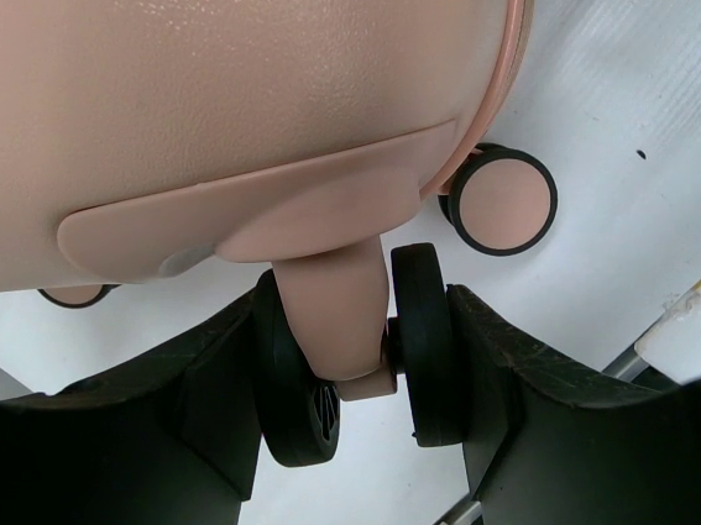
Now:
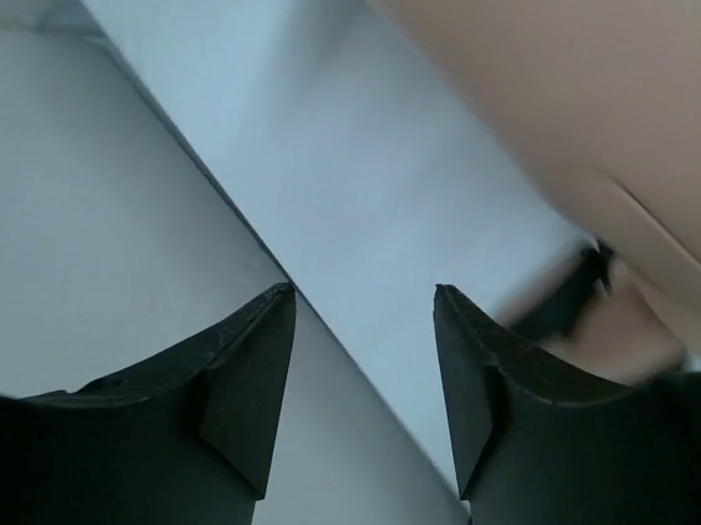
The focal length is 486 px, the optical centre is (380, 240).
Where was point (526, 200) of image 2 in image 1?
hidden
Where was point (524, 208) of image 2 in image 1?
hidden
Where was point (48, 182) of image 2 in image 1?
out of view
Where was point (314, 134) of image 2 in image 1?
hidden
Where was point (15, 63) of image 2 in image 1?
out of view
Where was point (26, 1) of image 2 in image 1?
out of view
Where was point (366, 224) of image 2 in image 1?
hidden
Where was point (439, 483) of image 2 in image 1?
out of view
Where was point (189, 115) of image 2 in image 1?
out of view
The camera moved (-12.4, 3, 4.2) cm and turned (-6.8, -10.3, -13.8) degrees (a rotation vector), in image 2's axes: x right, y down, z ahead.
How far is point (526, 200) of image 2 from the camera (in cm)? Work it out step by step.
Same point in image 1: hidden, so can't triangulate
Depth ≈ 33.6 cm
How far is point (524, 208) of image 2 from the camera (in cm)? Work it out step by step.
Same point in image 1: hidden, so can't triangulate
Depth ≈ 33.8 cm
